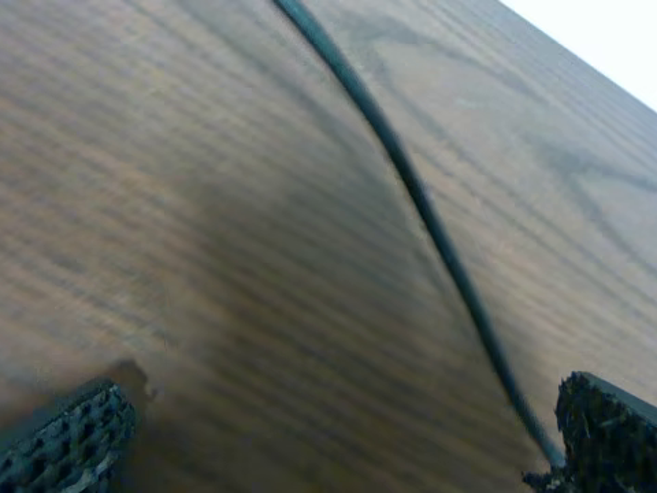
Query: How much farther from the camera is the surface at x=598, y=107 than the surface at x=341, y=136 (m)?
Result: My estimate is 0.078 meters.
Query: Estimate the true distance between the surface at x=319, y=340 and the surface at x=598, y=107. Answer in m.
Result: Approximately 0.214 meters.
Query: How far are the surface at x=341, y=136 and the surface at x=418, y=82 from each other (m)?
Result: About 0.053 meters.
